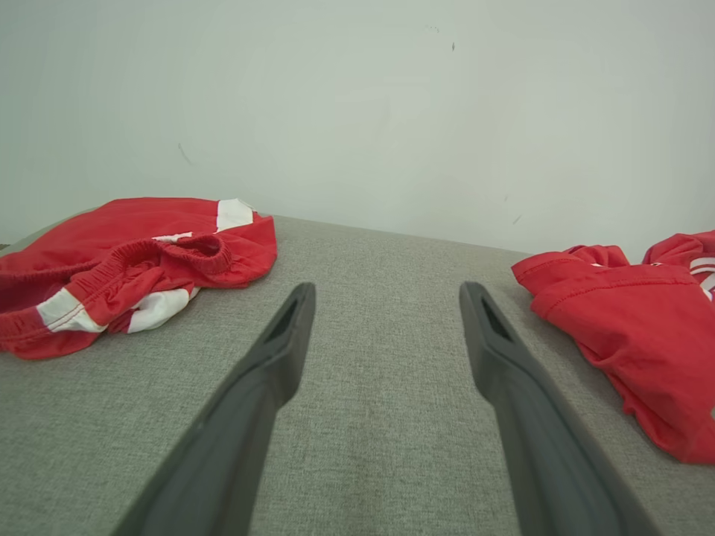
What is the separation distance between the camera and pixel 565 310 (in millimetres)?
261

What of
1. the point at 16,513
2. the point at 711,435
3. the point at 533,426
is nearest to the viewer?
the point at 533,426

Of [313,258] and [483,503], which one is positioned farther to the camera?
[313,258]

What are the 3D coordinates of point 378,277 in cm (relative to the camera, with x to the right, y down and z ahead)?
(2.0, 0.9, 33.6)

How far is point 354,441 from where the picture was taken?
0.198 metres

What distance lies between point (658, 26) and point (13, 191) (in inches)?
41.26

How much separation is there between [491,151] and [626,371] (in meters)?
0.425

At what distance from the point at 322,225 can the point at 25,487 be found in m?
0.339

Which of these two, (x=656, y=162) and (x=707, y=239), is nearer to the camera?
(x=707, y=239)

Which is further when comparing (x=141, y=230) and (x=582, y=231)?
(x=582, y=231)

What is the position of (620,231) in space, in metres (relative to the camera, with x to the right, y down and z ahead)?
(0.470, -0.066, 0.613)

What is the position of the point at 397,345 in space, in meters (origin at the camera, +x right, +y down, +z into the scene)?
(0.028, 0.055, 0.259)

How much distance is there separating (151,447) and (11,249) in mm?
310

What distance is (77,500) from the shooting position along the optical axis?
0.164 meters

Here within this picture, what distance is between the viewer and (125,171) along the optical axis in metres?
0.594

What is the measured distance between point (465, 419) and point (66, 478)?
204mm

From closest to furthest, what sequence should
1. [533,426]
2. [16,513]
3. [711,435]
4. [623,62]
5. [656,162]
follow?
[533,426] → [16,513] → [711,435] → [623,62] → [656,162]

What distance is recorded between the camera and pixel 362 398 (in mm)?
220

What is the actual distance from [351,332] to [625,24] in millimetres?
595

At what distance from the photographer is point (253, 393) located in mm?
74

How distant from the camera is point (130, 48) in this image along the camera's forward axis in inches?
20.23

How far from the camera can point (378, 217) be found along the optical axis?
615 mm

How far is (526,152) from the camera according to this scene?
559mm
